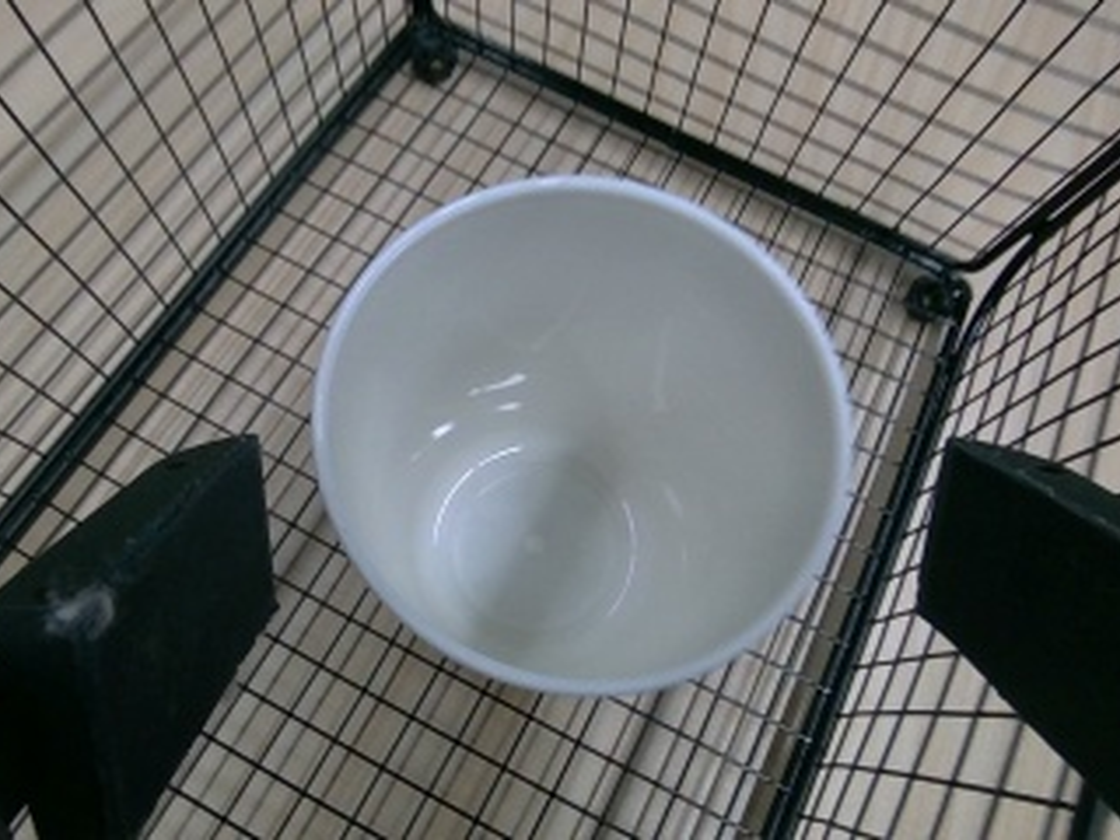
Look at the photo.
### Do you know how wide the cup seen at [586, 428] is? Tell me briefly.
Approximately 7.0 cm.

